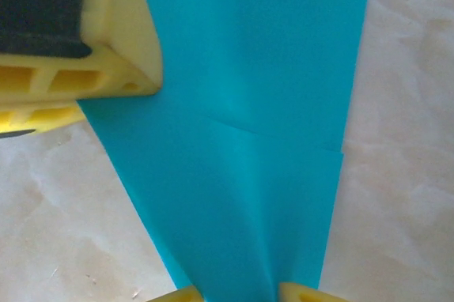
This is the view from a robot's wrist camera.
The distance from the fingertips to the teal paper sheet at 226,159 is 1.8 in.
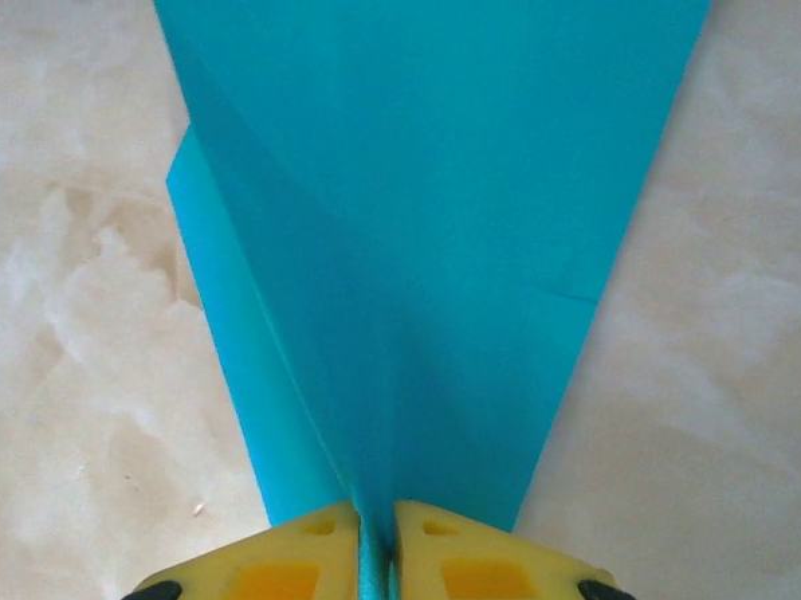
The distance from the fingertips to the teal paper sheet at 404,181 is 2.5 in.
